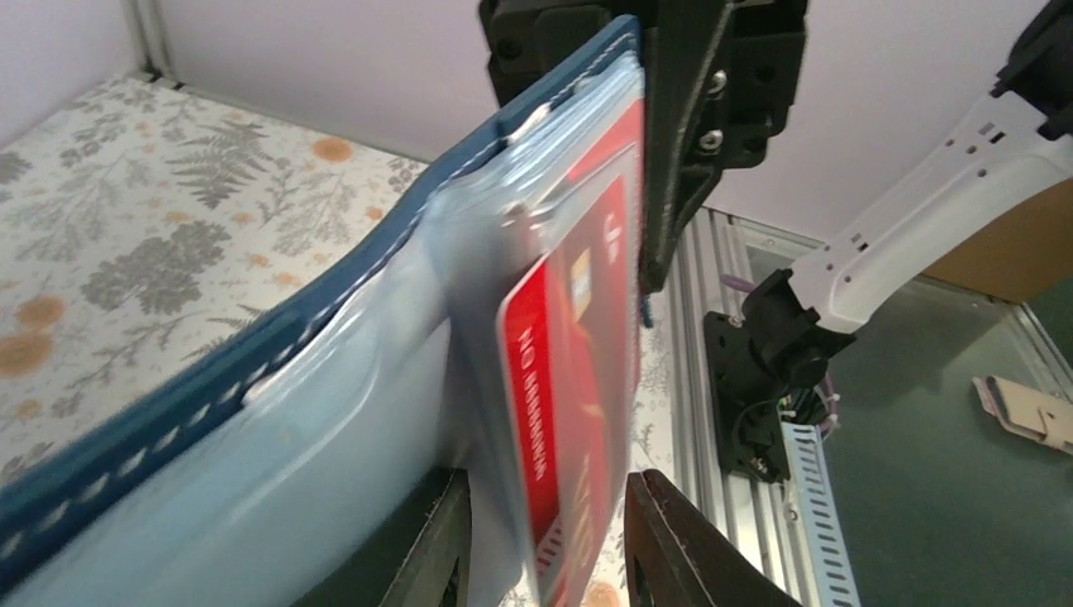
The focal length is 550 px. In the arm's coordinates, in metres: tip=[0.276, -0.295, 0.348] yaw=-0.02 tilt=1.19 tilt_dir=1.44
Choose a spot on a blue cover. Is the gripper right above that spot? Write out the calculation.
Blue cover: at (68, 490)
Spot straight below the gripper: below the image
Error right in the image ≈ -0.051 m
Error up in the image ≈ -0.020 m, after correcting for the viewing angle (in raw pixels, the point is above the landing spot)
Image right, in the arm's axes = (cos(yaw), sin(yaw)) = (cos(-0.02), sin(-0.02)) = (1.000, -0.020)
Image up, in the arm's axes = (-sin(yaw), cos(yaw)) = (0.020, 1.000)
Move = error right * image right + error up * image up = -0.051 * (1.000, -0.020) + (-0.020) * (0.020, 1.000) = (-0.051, -0.019) m
Target = tip + move = (0.276, -0.295) + (-0.051, -0.019) = (0.225, -0.314) m
Distance to move = sqrt((-0.051)^2 + (-0.019)^2) = 0.054 m
Lined up (within 0.02 m)? 0.054 >= 0.02, so no
